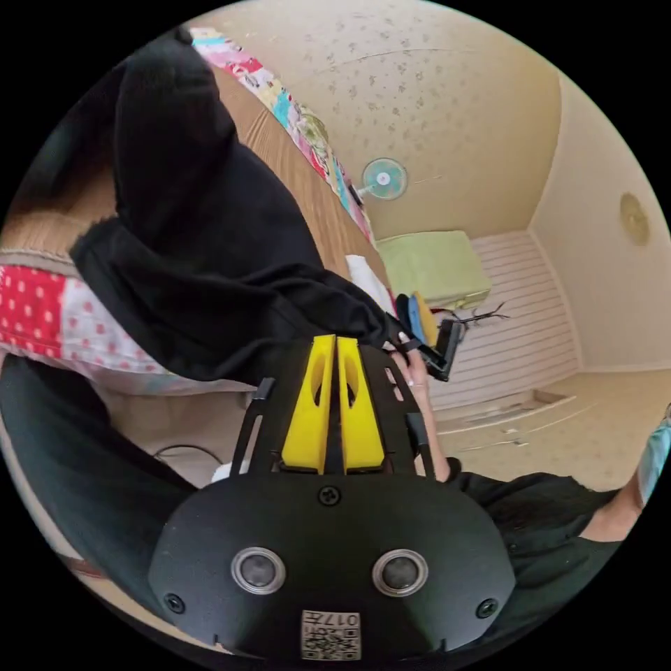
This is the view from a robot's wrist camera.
How far is the surface at (296, 449) from me, looking through this camera?
=> About 2.5 inches
the camera and the surface at (414, 324) more than 20 inches apart?
=> Yes
In this picture, how far from the camera is the surface at (358, 465)?
=> About 2.4 inches
